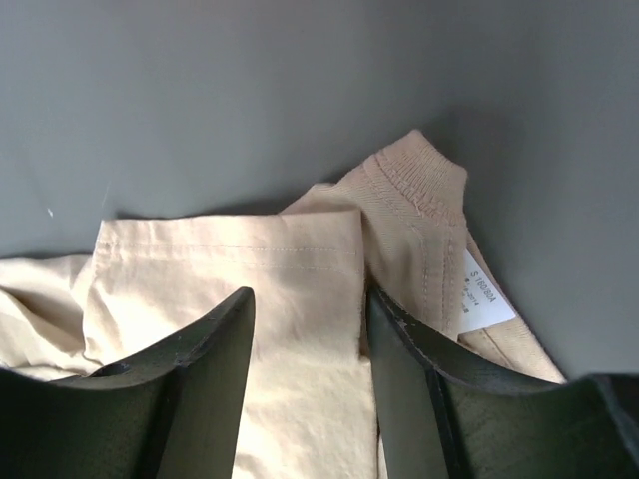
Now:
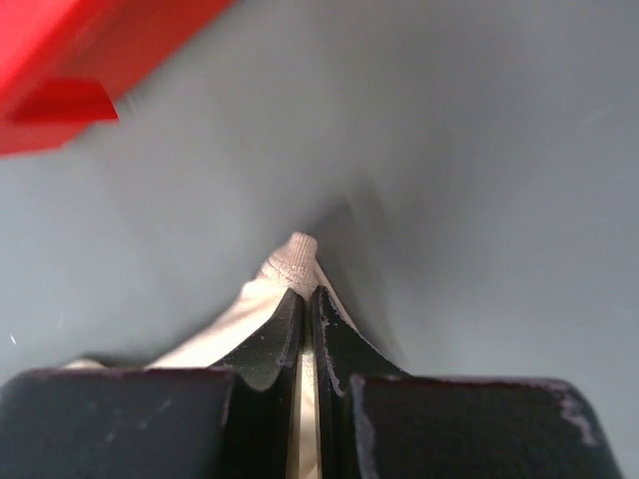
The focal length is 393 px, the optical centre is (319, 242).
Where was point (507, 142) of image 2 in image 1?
out of view
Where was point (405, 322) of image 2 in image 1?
[570, 241]
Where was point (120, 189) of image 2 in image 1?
[199, 28]
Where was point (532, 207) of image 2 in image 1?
out of view
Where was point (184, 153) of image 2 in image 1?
out of view
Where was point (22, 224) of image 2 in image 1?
[68, 71]
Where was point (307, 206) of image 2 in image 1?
[469, 64]
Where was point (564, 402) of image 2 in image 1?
on the gripper
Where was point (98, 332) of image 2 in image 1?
[147, 213]
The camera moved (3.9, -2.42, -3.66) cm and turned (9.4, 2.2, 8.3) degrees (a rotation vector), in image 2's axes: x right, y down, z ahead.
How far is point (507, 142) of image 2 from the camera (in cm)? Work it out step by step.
Match in image 1: out of view, so can't triangulate
Depth by eye ≈ 12.7 cm
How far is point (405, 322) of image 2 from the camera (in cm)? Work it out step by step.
Match in image 1: (570, 241)
Lens distortion: small
Without the rotation = (570, 241) rotated by (-9.4, -2.2, -8.3) degrees = (552, 270)
Parallax in x = 552 - 405 = 147 px
Pixels from centre = 552 - 319 = 233 px
Depth = (focal length · move right - pixels from centre · move ahead) / parallax = (393 · 3.9 - 233 · (-3.66)) / 147 = (1532.7 - (-852.78)) / 147 = 2385.48 / 147 = 16.2 cm
